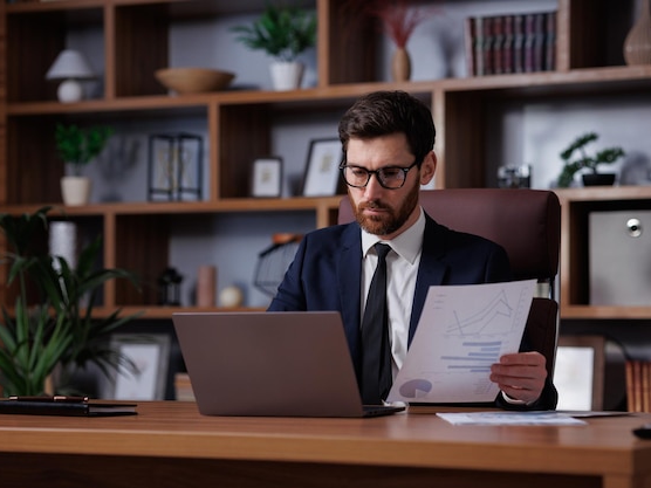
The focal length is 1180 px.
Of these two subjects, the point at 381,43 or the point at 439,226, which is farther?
the point at 381,43

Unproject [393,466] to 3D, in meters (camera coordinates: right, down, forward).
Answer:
(0.10, 0.31, 1.67)

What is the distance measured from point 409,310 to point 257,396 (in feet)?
1.99

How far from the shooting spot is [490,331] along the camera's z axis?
176 centimetres

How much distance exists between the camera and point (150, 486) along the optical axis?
187cm

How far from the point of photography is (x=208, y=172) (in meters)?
4.24

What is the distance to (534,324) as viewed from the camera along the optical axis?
2.37 meters

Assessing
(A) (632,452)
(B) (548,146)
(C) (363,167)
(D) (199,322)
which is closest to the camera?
(A) (632,452)

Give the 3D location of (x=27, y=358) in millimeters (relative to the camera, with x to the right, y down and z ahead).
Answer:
(-896, 345, 3568)

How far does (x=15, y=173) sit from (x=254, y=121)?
0.89 meters

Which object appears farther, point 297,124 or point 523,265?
point 297,124

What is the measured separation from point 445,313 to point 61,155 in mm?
2808

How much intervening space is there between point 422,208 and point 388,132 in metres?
0.23

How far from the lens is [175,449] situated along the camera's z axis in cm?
160

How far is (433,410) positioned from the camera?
1.98 m

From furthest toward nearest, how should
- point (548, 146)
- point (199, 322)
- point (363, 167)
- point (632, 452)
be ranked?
point (548, 146) → point (363, 167) → point (199, 322) → point (632, 452)

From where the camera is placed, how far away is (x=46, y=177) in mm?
4428

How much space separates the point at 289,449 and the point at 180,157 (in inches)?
109

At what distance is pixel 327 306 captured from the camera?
2.37m

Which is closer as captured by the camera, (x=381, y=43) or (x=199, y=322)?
(x=199, y=322)

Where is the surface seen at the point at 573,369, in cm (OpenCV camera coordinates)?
(76, 39, 364)

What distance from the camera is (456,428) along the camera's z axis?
1600 millimetres

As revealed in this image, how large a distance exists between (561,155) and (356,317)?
1.61m
